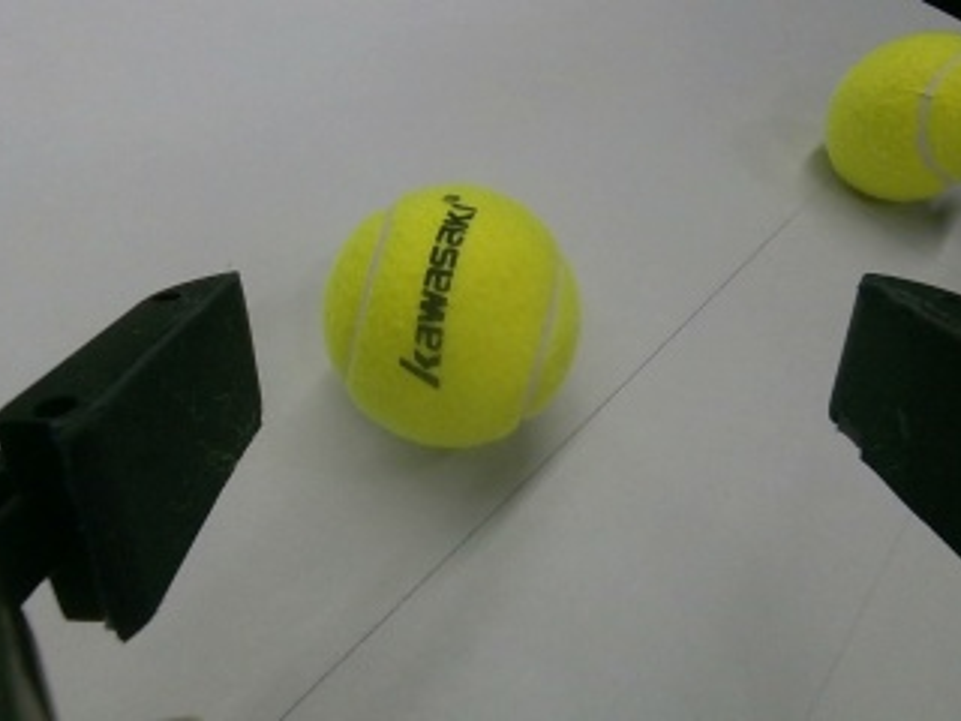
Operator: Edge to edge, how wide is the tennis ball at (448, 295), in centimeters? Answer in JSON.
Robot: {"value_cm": 6.0}
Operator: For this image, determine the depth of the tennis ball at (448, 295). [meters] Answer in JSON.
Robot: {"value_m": 0.139}
